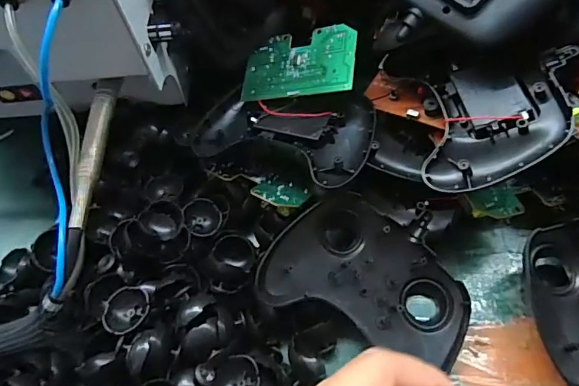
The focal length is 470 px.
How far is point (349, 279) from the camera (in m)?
0.278
